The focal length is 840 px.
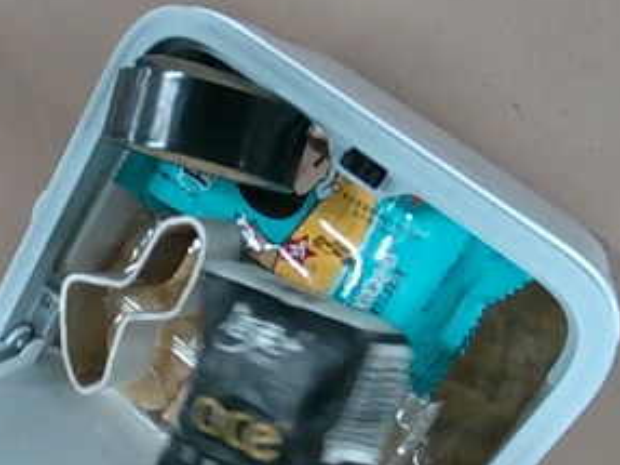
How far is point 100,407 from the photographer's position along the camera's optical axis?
0.271 m

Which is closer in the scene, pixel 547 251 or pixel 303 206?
pixel 547 251

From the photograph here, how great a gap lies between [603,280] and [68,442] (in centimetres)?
16.3

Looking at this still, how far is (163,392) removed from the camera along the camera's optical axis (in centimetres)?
26.4

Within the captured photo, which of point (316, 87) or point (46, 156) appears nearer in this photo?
point (316, 87)

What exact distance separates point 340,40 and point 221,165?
133mm

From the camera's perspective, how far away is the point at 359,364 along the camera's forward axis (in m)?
0.185

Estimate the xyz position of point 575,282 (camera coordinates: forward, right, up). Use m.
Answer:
(0.194, 0.060, -0.011)

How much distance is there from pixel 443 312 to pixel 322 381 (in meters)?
0.051

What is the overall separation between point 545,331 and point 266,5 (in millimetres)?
188

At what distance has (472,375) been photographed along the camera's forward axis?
22.8cm

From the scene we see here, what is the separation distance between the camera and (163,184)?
25.2 centimetres

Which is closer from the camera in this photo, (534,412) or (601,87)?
(534,412)

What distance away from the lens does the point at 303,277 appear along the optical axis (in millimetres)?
234

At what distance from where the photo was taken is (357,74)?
12.97 inches

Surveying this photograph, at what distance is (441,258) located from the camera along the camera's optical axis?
0.223 metres

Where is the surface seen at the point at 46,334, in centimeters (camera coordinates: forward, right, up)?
(26.6, -8.6, -3.3)

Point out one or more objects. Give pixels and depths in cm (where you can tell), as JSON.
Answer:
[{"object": "dark disc", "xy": [208, 124], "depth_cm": 21.5}, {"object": "rubber band", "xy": [128, 308]}, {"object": "teal wrapper", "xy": [424, 254], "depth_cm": 22.4}, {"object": "black packet", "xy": [262, 463], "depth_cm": 19.6}]
